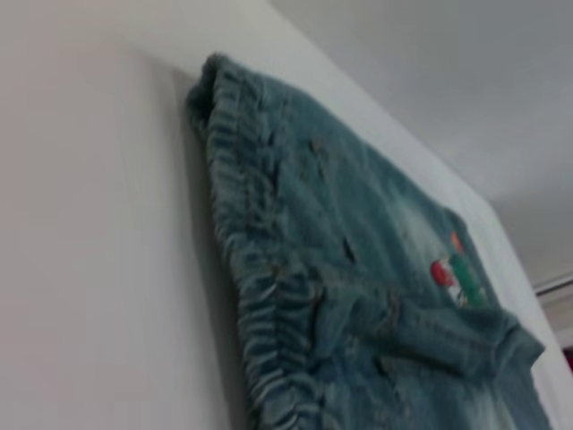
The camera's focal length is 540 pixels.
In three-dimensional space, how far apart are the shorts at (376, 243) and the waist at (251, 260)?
213 mm
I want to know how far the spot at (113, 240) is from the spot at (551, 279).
1225 mm
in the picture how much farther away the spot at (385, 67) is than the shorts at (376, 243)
168 mm
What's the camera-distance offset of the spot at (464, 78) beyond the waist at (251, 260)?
398 mm
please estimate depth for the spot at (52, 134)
240 mm
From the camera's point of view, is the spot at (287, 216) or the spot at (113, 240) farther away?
the spot at (287, 216)
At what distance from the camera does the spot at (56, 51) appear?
269 mm
